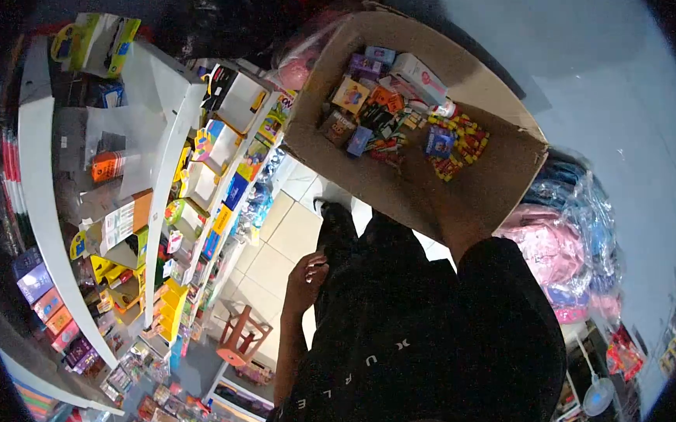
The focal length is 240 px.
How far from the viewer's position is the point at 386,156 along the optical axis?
0.700 metres

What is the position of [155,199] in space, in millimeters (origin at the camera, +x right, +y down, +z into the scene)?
(-342, -22, 355)

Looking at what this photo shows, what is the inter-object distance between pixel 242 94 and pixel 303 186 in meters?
0.864

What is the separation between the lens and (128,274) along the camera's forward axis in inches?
18.12

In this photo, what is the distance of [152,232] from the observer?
39.4 cm

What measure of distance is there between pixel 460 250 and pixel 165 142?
542mm

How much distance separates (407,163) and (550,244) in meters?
0.522

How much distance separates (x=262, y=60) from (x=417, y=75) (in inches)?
21.96

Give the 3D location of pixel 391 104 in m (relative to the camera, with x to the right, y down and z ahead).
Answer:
(0.150, -0.301, 0.616)

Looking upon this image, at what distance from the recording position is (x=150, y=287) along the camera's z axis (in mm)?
506

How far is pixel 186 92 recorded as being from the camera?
26.1 cm

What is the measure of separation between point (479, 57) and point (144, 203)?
2.507 ft

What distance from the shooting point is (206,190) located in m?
0.670

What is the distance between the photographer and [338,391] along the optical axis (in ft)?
1.512

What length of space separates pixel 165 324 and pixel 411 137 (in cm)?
160.2

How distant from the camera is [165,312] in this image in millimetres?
1008

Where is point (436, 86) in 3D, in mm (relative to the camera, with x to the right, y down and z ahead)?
(258, -326, 528)

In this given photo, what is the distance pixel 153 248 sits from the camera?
0.435 meters
